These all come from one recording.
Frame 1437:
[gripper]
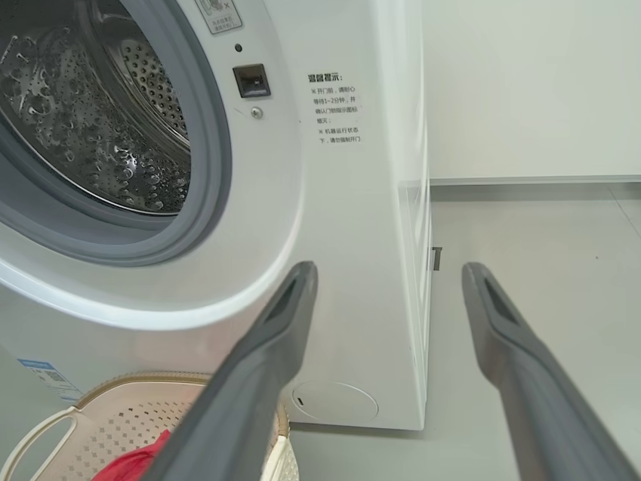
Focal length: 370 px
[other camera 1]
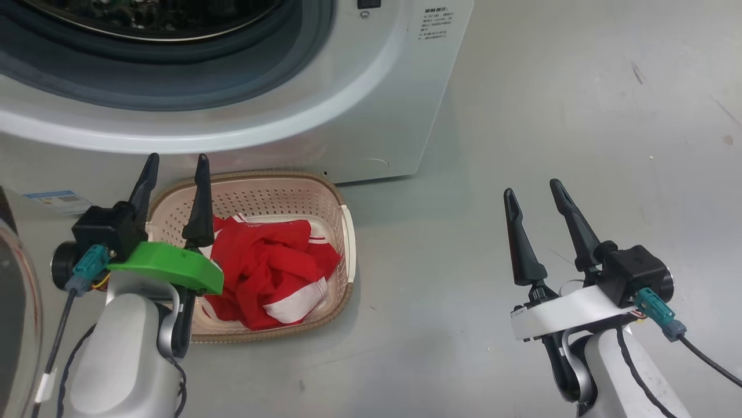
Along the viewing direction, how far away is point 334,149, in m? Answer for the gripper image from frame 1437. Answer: The camera sees point 334,149 at a depth of 0.234 meters.
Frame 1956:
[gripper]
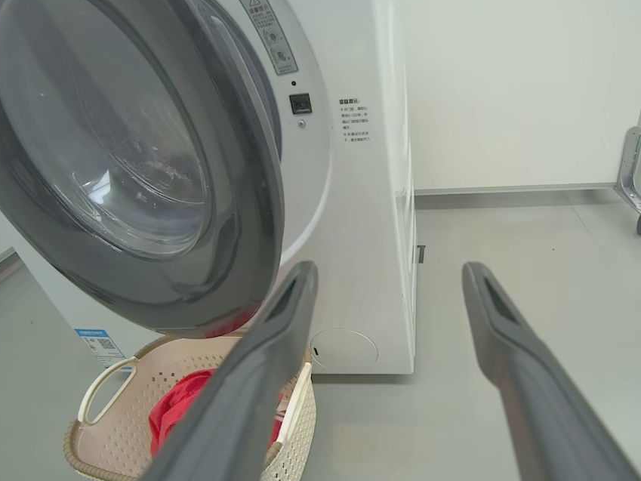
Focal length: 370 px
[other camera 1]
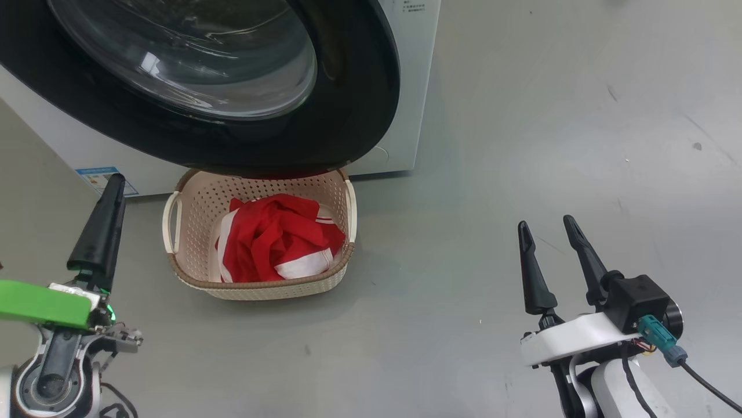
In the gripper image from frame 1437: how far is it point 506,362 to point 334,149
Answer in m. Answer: The 3D distance between point 506,362 and point 334,149 comes to 0.187 meters.
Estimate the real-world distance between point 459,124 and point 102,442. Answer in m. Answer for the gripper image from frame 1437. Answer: The 3D distance between point 459,124 and point 102,442 comes to 0.787 meters.
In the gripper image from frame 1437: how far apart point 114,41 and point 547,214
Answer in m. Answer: A straight line from point 114,41 to point 547,214 would be 0.872 meters long.
